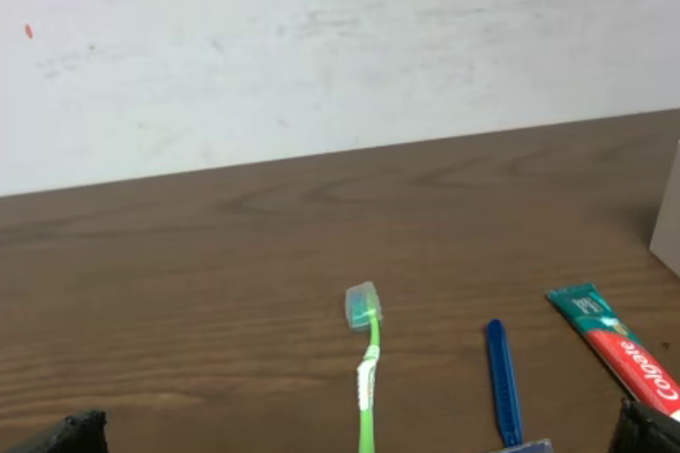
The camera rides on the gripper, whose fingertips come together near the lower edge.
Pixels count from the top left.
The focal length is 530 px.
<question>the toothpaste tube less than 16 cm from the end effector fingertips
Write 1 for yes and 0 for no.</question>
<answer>0</answer>
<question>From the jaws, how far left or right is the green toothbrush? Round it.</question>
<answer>right 1 cm</answer>
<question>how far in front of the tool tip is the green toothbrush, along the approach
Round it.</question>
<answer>25 cm</answer>
